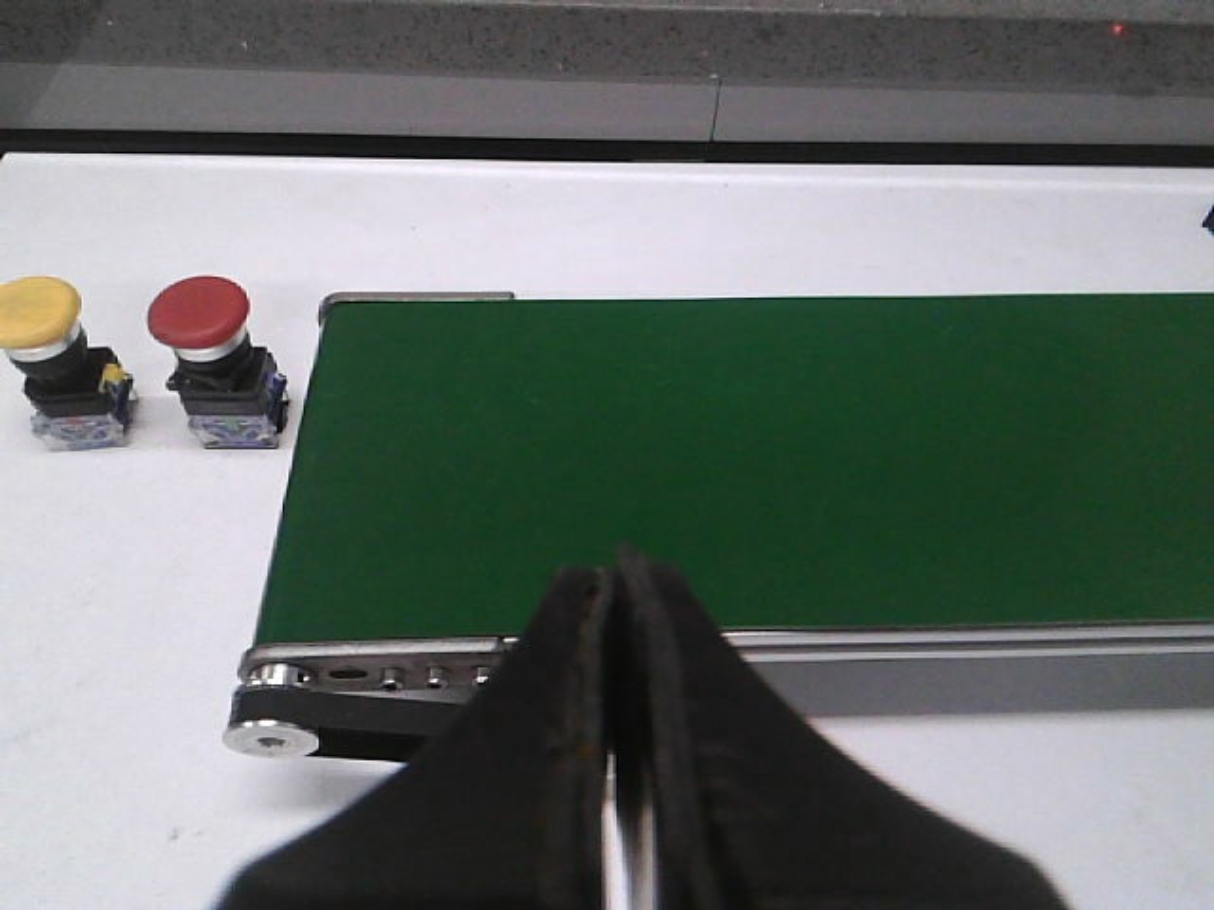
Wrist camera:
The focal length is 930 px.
Which way should the camera pan to push the yellow button at pixel <40, 308> further from the centre of the view, right or left?
Answer:
right
Does hugging the left side of the frame give less or more clearance from the red button at pixel <200, 311> than hugging the right side?
Answer:
less
